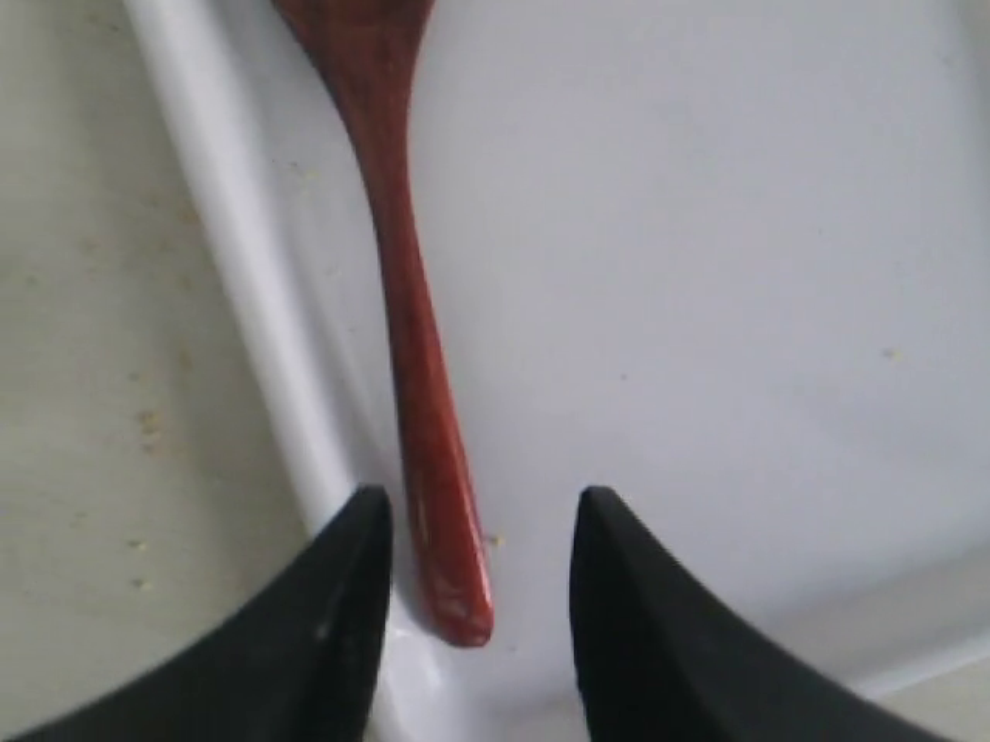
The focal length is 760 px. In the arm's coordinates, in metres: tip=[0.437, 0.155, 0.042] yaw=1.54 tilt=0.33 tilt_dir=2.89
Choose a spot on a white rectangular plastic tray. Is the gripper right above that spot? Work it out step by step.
White rectangular plastic tray: at (706, 215)
Where the gripper would land: (468, 478)
Gap right in the picture ≈ 0.052 m
Gap up in the picture ≈ 0.059 m
Picture right, in the arm's axes = (cos(yaw), sin(yaw)) = (cos(1.54), sin(1.54)) = (0.031, 1.000)
Picture up, in the arm's axes = (-sin(yaw), cos(yaw)) = (-1.000, 0.031)
Move = gap right × picture right + gap up × picture up = 0.052 × (0.031, 1.000) + 0.059 × (-1.000, 0.031) = (-0.057, 0.054) m
New position = tip + move = (0.437, 0.155) + (-0.057, 0.054) = (0.380, 0.209) m
Distance to move = √((-0.057)² + 0.054²) = 0.079 m
Lined up (within 0.02 m)? 0.079 ≥ 0.02, so no
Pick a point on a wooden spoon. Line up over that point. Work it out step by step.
Wooden spoon: at (362, 42)
Where the gripper would land: (468, 478)
Gap right in the picture ≈ -0.024 m
Gap up in the picture ≈ 0.090 m
Picture right, in the arm's axes = (cos(yaw), sin(yaw)) = (cos(1.54), sin(1.54)) = (0.031, 1.000)
Picture up, in the arm's axes = (-sin(yaw), cos(yaw)) = (-1.000, 0.031)
Move = gap right × picture right + gap up × picture up = -0.024 × (0.031, 1.000) + 0.090 × (-1.000, 0.031) = (-0.091, -0.021) m
New position = tip + move = (0.437, 0.155) + (-0.091, -0.021) = (0.346, 0.134) m
Distance to move = √((-0.091)² + (-0.021)²) = 0.093 m
Lined up before the move (within 0.02 m)? 0.093 ≥ 0.02, so no
